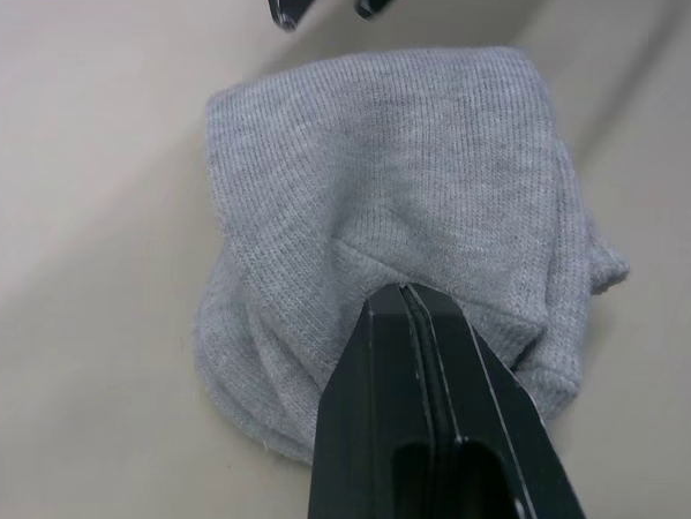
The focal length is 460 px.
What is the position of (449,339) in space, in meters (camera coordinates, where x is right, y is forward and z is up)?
(0.016, 0.070, -0.012)

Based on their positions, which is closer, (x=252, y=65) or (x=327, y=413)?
(x=327, y=413)

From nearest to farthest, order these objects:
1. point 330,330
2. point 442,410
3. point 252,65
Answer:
point 442,410 → point 330,330 → point 252,65

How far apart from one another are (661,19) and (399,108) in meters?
0.113

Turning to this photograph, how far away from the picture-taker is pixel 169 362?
0.337 feet

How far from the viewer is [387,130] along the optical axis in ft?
0.344

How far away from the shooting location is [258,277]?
0.290 ft

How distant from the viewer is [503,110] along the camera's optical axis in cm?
10.4

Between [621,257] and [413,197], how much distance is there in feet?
0.152

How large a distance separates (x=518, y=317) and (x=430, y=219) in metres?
0.028

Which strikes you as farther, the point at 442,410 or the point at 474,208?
the point at 474,208

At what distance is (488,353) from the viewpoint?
6.7 centimetres

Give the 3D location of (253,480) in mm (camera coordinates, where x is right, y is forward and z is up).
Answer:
(-19, 93, -45)

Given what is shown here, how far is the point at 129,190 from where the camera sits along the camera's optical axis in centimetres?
12.4

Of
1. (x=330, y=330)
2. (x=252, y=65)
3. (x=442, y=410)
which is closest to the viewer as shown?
(x=442, y=410)

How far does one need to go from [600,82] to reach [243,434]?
139 millimetres

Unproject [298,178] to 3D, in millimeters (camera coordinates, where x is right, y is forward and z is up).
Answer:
(-10, 98, 18)

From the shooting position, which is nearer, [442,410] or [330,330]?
[442,410]

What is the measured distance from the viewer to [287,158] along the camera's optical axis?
99mm

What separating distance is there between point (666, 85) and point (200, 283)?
146 millimetres

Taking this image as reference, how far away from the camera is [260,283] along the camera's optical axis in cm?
8.8

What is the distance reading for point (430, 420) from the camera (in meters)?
0.059
